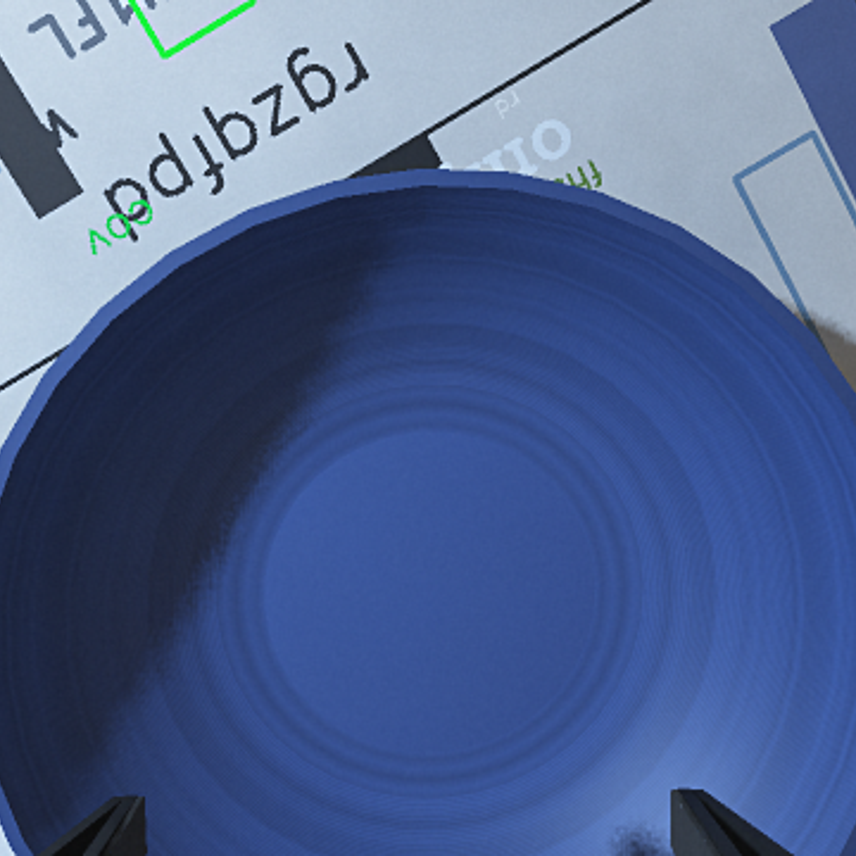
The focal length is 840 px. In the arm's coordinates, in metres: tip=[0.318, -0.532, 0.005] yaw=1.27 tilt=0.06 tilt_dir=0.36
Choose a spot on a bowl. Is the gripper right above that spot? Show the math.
Bowl: pixel (441, 543)
Where the gripper would land: (389, 586)
Offset right in the picture ≈ 0.013 m
Offset up in the picture ≈ 0.010 m
Picture right, in the arm's axes = (cos(yaw), sin(yaw)) = (cos(1.27), sin(1.27)) = (0.296, 0.955)
Picture up, in the arm's axes = (-sin(yaw), cos(yaw)) = (-0.955, 0.296)
Move = offset right × picture right + offset up × picture up = 0.013 × (0.296, 0.955) + 0.010 × (-0.955, 0.296) = (-0.006, 0.015) m
New position = tip + move = (0.318, -0.532) + (-0.006, 0.015) = (0.312, -0.517) m
Length of the move = √((-0.006)² + 0.015²) = 0.016 m
Lined up (within 0.02 m)? 0.016 < 0.02, so yes
